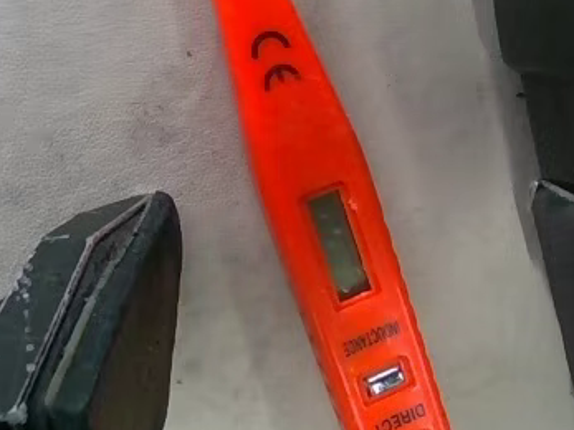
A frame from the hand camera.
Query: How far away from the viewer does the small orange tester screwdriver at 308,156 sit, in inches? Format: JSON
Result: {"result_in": 3.9}
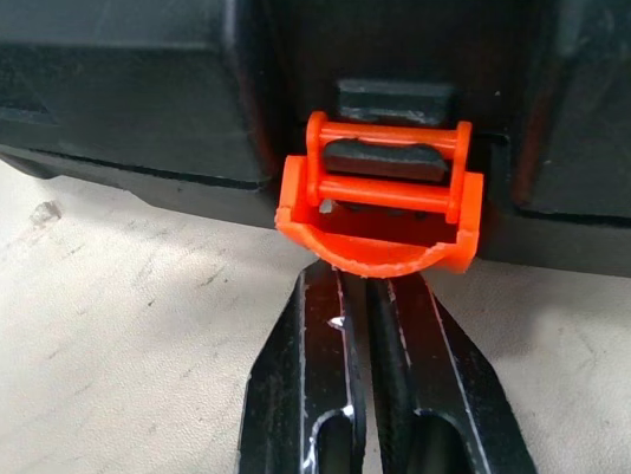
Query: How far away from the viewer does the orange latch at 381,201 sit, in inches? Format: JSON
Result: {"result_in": 2.6}
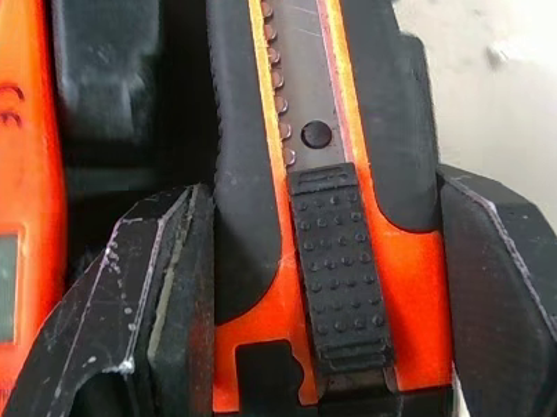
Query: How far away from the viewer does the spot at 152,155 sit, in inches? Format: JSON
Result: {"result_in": 4.0}
